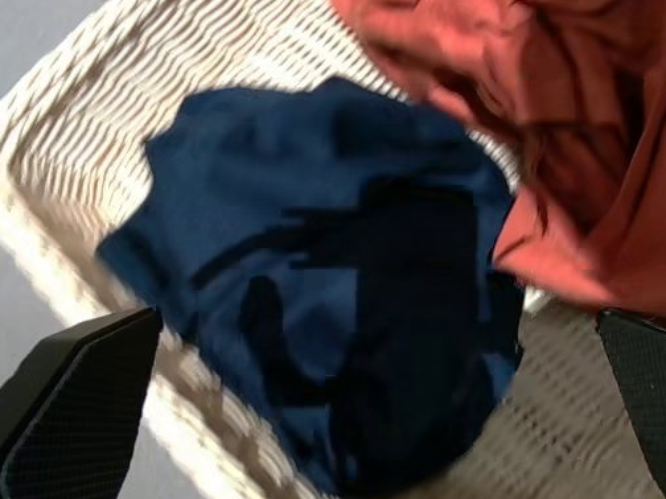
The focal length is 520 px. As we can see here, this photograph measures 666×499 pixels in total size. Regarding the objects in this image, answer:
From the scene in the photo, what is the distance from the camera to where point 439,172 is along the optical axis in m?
0.229

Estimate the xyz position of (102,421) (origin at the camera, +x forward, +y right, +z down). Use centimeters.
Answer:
(8.4, -3.8, 2.9)

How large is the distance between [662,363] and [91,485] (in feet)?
0.316

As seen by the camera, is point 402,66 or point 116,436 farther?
point 402,66

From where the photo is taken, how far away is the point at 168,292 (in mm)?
229

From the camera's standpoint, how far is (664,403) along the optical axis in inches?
3.46

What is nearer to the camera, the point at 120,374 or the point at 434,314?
the point at 120,374

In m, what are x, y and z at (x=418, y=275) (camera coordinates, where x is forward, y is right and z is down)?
(0.215, 0.035, 0.011)

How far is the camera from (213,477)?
0.188 m

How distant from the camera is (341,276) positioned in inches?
8.26

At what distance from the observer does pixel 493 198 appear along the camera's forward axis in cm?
23.8

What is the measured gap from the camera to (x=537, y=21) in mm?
213

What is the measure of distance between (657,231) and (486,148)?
89 millimetres

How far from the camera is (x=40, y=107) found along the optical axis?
23.5 cm

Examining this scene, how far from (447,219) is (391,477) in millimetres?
112

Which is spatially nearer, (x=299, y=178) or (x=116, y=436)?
(x=116, y=436)

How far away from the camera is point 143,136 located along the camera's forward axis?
0.266 m

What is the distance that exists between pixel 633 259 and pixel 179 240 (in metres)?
0.185

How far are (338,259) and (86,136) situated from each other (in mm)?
140

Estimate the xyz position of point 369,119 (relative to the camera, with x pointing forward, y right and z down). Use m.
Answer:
(0.221, 0.015, -0.055)

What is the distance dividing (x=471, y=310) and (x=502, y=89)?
0.096 meters
